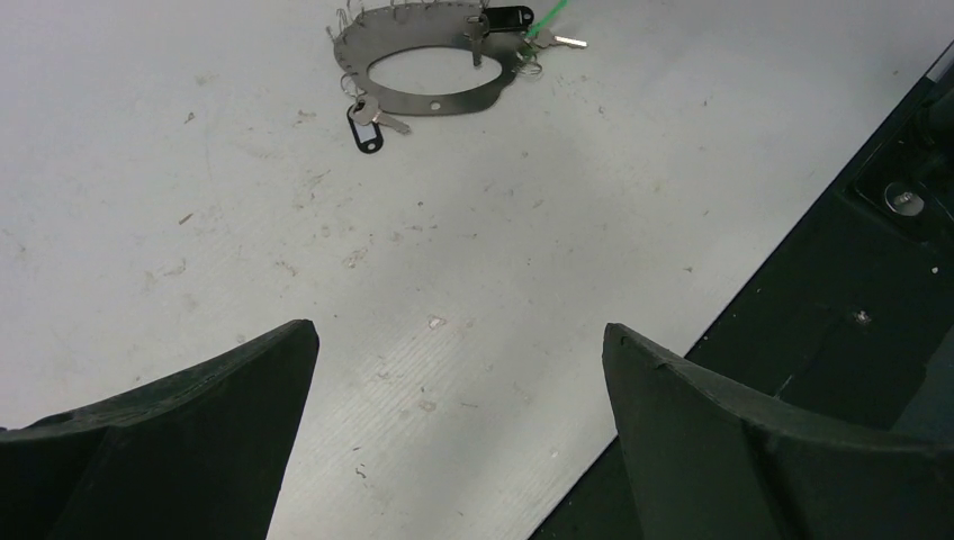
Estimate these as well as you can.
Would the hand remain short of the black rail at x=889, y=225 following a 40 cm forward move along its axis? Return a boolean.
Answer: False
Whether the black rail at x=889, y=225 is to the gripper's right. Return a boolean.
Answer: True
